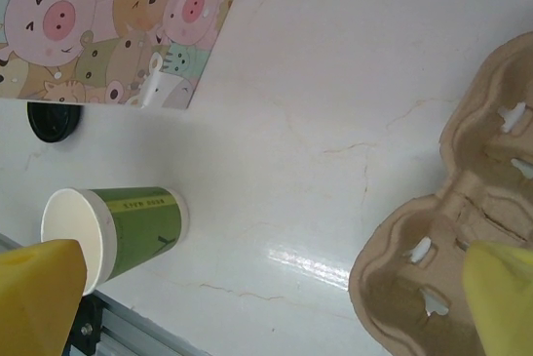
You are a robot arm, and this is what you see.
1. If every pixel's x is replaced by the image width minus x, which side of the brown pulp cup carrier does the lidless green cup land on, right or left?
right
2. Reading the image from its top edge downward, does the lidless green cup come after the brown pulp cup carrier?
yes
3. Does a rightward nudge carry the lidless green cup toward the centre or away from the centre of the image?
toward the centre
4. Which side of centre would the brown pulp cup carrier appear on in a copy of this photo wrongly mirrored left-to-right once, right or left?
left
